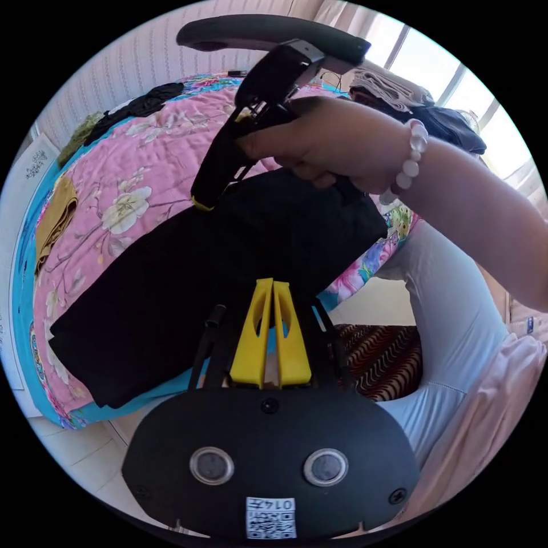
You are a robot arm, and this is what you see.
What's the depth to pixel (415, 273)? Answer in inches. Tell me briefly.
About 14.5 in.

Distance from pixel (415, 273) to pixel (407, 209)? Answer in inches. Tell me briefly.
7.3 in or so.

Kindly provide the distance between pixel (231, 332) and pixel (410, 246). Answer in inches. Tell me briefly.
approx 21.9 in

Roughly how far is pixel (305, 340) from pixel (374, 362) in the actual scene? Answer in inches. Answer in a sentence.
My estimate is 16.9 in.

